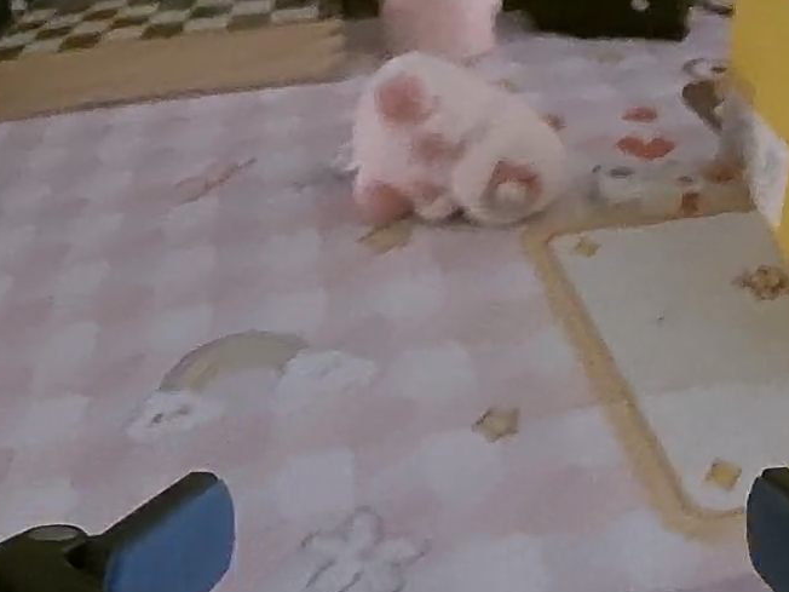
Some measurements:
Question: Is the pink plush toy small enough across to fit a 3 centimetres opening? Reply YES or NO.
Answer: NO

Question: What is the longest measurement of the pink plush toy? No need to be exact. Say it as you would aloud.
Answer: Ten centimetres

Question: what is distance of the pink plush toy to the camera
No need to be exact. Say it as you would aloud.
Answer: Forty-two centimetres

